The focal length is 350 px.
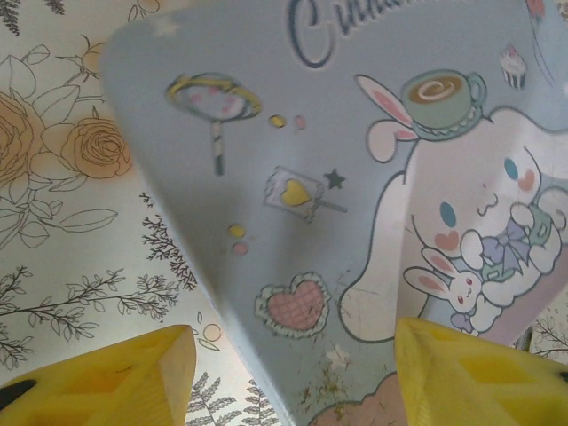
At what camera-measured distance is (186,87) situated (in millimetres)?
142

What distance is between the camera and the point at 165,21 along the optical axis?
0.160 m

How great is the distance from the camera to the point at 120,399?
0.063m

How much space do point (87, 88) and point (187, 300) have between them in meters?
0.099

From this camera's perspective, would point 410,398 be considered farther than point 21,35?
No

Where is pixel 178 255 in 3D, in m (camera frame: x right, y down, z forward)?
(-0.046, 0.018, 0.147)

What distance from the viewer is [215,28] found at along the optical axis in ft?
0.517

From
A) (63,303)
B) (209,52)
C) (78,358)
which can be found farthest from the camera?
(209,52)

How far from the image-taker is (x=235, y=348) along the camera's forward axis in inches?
5.90

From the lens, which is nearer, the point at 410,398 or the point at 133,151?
the point at 410,398

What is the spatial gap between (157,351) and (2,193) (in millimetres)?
99

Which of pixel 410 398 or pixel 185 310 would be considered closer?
pixel 410 398

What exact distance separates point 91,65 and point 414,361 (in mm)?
165

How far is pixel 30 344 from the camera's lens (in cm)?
12.4

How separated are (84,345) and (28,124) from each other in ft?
0.291

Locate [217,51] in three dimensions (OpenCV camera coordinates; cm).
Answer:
(-3.1, -7.1, 15.2)

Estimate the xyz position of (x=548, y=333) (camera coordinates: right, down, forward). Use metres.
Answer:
(0.170, 0.078, 0.222)

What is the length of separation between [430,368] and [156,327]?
0.347ft

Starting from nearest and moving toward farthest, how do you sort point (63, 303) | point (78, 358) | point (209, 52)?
point (78, 358) → point (63, 303) → point (209, 52)

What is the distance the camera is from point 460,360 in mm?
75

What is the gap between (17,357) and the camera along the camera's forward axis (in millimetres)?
122

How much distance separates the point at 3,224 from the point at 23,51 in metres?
0.070

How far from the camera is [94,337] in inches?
5.18
